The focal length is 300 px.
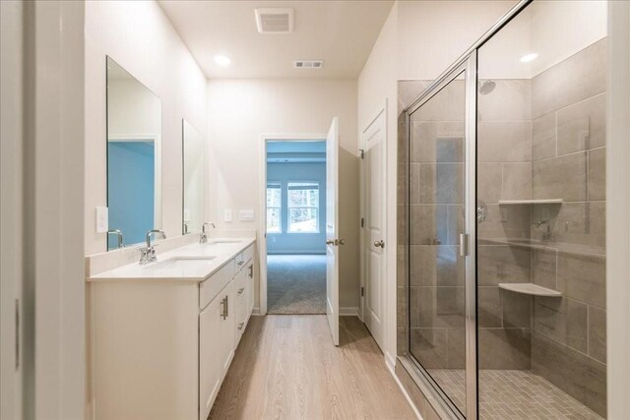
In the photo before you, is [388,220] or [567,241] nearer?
[567,241]

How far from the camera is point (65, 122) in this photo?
45cm

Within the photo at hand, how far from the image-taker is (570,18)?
189 centimetres

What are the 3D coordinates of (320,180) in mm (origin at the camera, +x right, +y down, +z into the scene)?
(158, -863, 8656)

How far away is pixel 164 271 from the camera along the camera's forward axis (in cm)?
162

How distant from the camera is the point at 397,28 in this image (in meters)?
2.18

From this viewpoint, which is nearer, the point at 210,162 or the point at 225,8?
the point at 225,8

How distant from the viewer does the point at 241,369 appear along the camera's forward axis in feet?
7.39

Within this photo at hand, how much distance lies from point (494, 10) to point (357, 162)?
1820 millimetres

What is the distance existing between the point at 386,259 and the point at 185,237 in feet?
6.02

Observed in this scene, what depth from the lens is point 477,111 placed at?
5.41 ft

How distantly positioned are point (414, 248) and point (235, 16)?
7.69 ft

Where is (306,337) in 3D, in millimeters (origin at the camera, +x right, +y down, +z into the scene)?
(-80, 1221, 2826)

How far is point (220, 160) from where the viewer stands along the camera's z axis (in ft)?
11.5

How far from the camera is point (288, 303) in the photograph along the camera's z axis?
3814 millimetres

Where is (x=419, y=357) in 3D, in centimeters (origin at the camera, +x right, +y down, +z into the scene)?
(74, 105, 210)

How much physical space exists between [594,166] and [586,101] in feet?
1.35

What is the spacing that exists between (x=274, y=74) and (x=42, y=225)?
3.40 meters

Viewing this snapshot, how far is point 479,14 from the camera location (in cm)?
216

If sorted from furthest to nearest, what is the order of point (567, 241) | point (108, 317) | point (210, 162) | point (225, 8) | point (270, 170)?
point (270, 170) > point (210, 162) > point (225, 8) > point (567, 241) > point (108, 317)

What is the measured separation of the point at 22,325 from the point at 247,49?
307 cm

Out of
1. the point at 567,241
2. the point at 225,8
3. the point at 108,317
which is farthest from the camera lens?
the point at 225,8

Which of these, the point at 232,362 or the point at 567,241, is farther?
the point at 232,362
